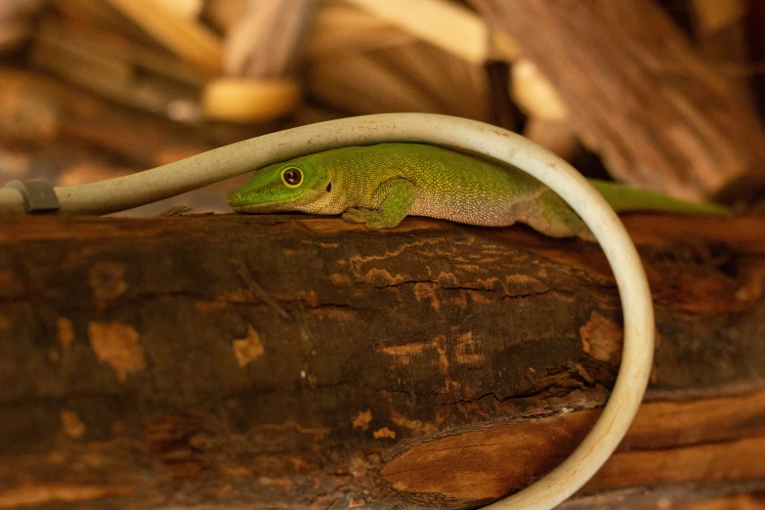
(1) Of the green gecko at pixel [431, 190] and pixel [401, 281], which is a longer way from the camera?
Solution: That would be the green gecko at pixel [431, 190].
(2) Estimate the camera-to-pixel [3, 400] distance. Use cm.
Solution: Its depth is about 27.0 centimetres.
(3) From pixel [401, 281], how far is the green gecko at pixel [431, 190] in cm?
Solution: About 6.2 centimetres.
